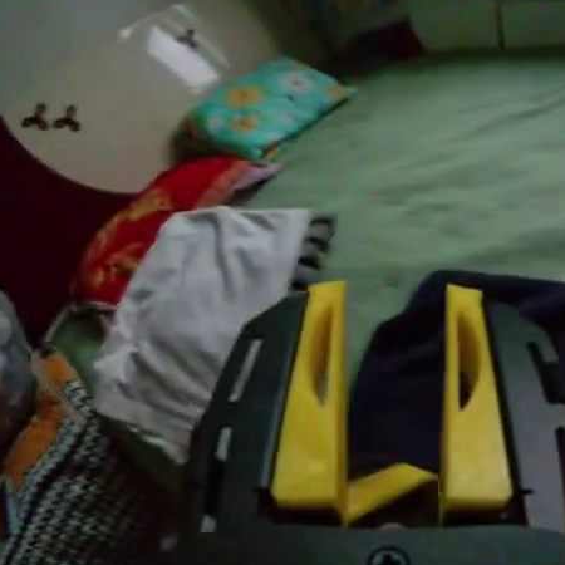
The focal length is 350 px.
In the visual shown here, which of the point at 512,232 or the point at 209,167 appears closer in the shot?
the point at 512,232

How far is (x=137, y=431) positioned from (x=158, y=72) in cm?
122.6

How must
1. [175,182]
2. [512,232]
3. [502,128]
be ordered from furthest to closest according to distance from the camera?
1. [175,182]
2. [502,128]
3. [512,232]

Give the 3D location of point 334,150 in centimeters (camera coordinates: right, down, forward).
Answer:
(13.6, -38.6, 98.9)

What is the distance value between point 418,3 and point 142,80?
1197mm

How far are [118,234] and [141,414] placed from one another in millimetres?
618

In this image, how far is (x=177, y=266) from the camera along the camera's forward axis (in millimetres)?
607

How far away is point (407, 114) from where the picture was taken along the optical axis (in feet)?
3.118

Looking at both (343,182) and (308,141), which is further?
(308,141)

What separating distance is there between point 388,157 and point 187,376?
0.659m

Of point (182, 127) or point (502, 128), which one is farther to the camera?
point (182, 127)

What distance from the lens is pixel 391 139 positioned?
0.876m

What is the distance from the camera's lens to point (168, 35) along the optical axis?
1.198m

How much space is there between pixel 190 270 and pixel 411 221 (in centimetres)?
39.3

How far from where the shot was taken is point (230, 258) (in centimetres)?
57.5

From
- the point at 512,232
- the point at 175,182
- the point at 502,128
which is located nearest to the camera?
the point at 512,232

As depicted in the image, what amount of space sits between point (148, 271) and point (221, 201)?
41.4 centimetres

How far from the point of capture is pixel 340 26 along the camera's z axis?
1.545 meters

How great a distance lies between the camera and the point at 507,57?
40.71 inches

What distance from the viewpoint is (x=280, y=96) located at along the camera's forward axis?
1.199 metres

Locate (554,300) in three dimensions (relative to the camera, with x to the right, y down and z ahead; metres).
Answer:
(0.331, 0.020, 0.344)

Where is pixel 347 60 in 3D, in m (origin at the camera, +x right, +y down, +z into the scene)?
(0.267, -1.183, 1.674)

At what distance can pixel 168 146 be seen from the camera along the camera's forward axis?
126.2 centimetres
